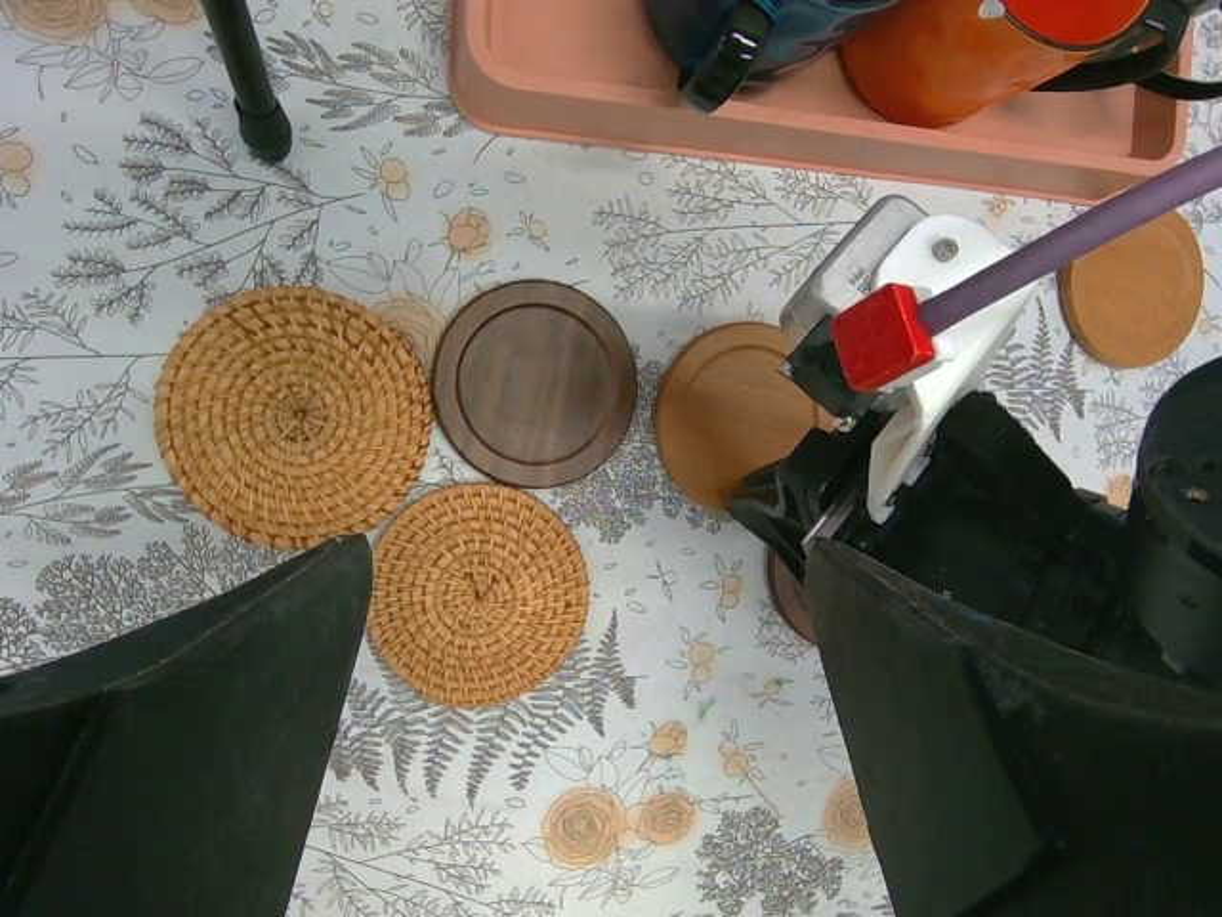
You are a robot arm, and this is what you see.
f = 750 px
Input: Suppose another picture is butted against this photo's left edge. Is the woven coaster at (294, 419) nearer that shared border than the opposite edge?
Output: yes
Input: For the longest reach from an image edge to the woven coaster at (294, 419), should the arm enter from the right or left edge?
Output: right
